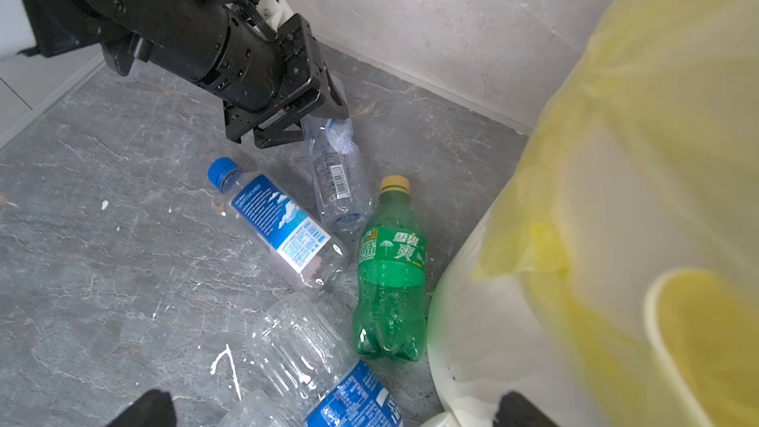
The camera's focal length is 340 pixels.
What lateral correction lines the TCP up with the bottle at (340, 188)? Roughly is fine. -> That's 8 mm to the right.
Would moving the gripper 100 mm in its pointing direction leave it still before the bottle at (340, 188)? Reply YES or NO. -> YES.
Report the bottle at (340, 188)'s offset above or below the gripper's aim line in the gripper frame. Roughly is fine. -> Shift 35 mm down.
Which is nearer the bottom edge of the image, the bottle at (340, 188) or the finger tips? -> The finger tips are closer to the bottom edge than the bottle at (340, 188).
